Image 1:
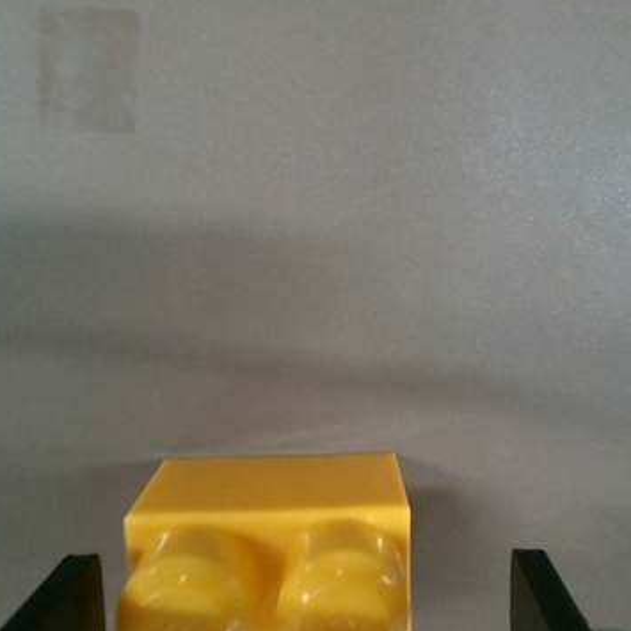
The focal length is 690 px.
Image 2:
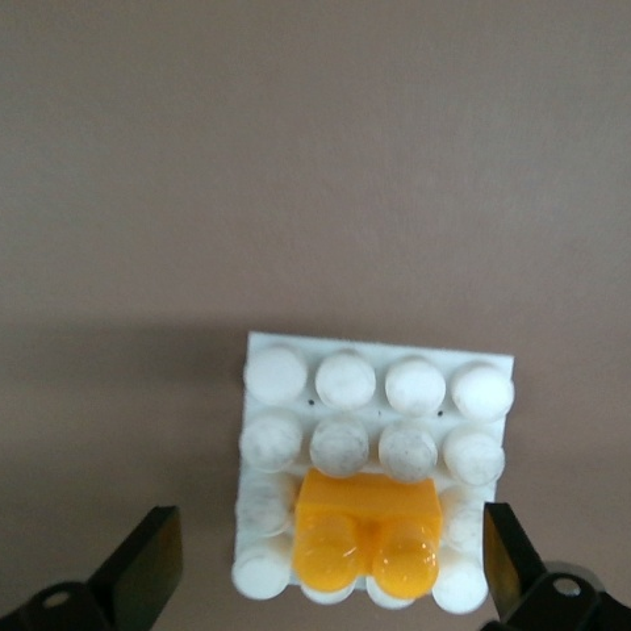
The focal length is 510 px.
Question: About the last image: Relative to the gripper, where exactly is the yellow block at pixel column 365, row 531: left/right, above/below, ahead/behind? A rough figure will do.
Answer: right: 10 millimetres / down: 21 millimetres / forward: 28 millimetres

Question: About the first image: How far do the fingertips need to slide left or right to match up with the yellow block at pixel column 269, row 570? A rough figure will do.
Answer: left: 8 millimetres

